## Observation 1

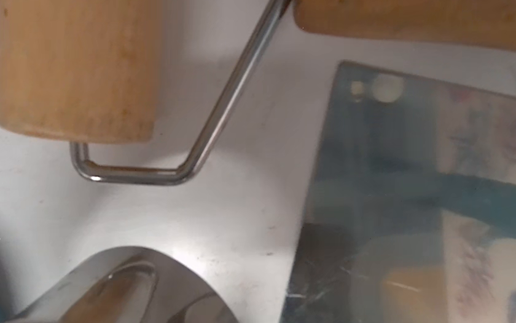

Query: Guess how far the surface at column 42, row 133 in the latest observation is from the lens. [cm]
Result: ~9.7 centimetres
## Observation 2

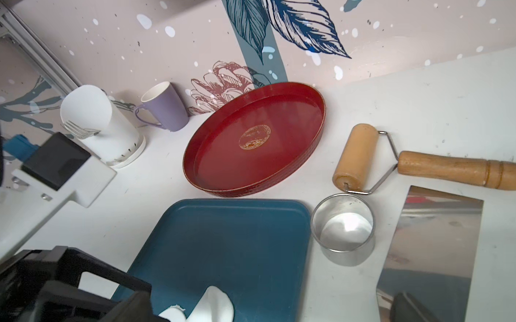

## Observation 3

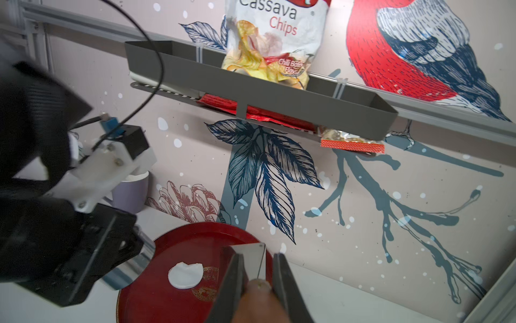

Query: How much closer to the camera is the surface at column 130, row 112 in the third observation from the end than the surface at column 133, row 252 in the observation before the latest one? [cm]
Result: 32.5 centimetres
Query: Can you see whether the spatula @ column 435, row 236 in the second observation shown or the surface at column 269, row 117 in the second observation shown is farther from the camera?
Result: The surface at column 269, row 117 in the second observation shown
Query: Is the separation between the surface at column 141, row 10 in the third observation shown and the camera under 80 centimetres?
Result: Yes
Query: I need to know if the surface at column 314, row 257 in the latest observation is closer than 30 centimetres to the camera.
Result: No
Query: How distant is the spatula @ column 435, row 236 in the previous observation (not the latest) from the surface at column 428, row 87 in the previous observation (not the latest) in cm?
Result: ~26.7 centimetres
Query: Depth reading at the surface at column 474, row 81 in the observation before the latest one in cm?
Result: ~37.2 centimetres
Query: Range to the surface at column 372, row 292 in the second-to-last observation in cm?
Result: ~24.0 centimetres
